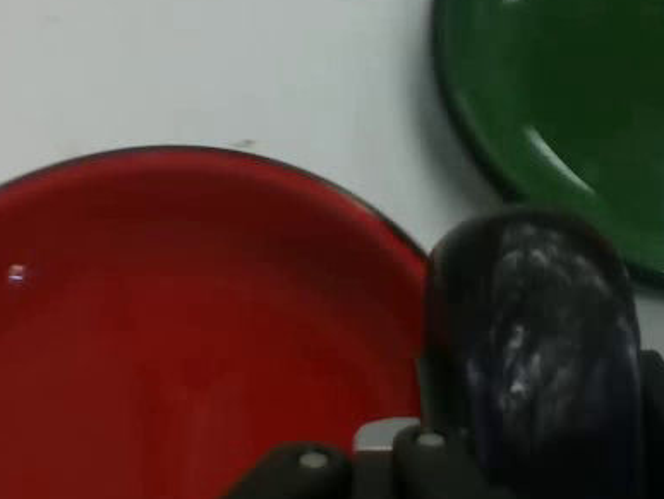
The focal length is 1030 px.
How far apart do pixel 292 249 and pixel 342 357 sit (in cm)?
4.0

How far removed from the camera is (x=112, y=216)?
361 millimetres

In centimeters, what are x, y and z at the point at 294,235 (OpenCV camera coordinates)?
(-1.3, -0.5, 35.0)

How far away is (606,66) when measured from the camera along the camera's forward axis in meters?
0.376

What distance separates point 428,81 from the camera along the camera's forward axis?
1.292 ft

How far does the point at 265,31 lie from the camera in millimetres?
416

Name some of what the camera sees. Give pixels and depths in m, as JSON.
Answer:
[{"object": "eggplant", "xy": [537, 350], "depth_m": 0.155}, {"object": "red plate", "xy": [76, 376], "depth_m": 0.358}, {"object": "green plate", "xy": [589, 69], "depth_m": 0.376}]

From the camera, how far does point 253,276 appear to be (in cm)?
35.9

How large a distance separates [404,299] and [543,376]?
177mm

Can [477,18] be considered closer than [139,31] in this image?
Yes

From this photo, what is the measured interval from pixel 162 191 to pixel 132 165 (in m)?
0.013

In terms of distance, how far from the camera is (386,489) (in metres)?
0.138

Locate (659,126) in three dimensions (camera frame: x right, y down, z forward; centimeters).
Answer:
(11.5, -4.4, 36.2)

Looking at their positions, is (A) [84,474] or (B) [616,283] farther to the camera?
(A) [84,474]

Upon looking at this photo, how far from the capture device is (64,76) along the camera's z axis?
42.3 cm

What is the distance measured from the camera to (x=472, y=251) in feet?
0.542

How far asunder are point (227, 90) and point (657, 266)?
18.1cm

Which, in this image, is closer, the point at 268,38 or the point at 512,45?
the point at 512,45
